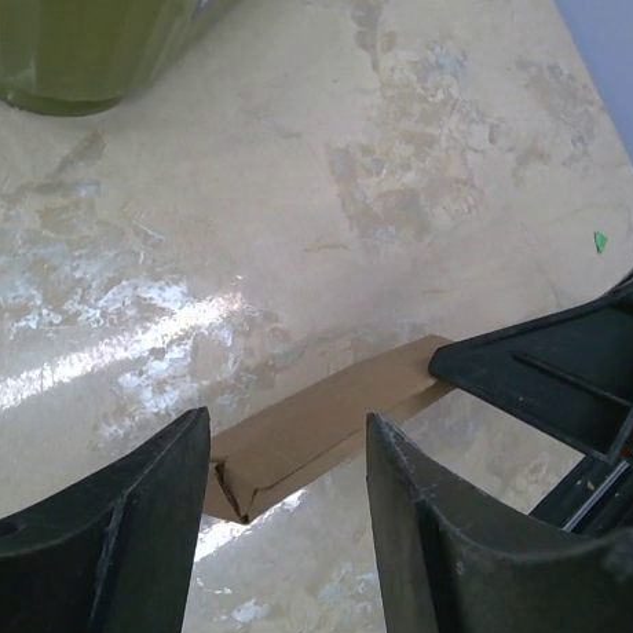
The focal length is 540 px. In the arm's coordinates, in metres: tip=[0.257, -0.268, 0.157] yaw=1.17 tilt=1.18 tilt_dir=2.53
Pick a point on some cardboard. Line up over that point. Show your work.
Cardboard: pixel (289, 443)
Spot straight below the gripper: (165, 455)
Error right in the picture ~ 0.026 m
Error up in the picture ~ 0.000 m
Picture right, in the arm's axes = (cos(yaw), sin(yaw)) = (cos(1.17), sin(1.17)) = (0.390, 0.921)
Picture up, in the arm's axes = (-sin(yaw), cos(yaw)) = (-0.921, 0.390)
Move = error right * picture right + error up * picture up = 0.026 * (0.390, 0.921) + 0.000 * (-0.921, 0.390) = (0.010, 0.024) m
New position = tip + move = (0.257, -0.268) + (0.010, 0.024) = (0.267, -0.244) m
Distance to move = sqrt(0.010**2 + 0.024**2) = 0.026 m
Already lined up (within 0.02 m)? 0.026 >= 0.02, so no
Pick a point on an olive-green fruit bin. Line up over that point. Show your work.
Olive-green fruit bin: pixel (66, 58)
Spot straight below the gripper: (165, 455)
Error right in the picture ~ -0.071 m
Error up in the picture ~ 0.161 m
Picture right, in the arm's axes = (cos(yaw), sin(yaw)) = (cos(1.17), sin(1.17)) = (0.390, 0.921)
Picture up, in the arm's axes = (-sin(yaw), cos(yaw)) = (-0.921, 0.390)
Move = error right * picture right + error up * picture up = -0.071 * (0.390, 0.921) + 0.161 * (-0.921, 0.390) = (-0.176, -0.003) m
New position = tip + move = (0.257, -0.268) + (-0.176, -0.003) = (0.081, -0.271) m
Distance to move = sqrt((-0.176)**2 + (-0.003)**2) = 0.176 m
Already lined up (within 0.02 m)? 0.176 >= 0.02, so no
